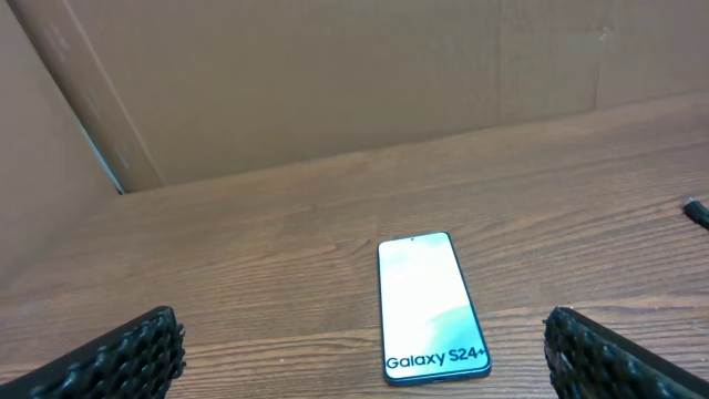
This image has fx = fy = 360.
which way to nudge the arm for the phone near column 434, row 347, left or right Right
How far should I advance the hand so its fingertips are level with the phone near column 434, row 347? 4.5 inches
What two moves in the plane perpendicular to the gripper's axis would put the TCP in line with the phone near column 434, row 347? Right 2.3 inches and down 5.3 inches
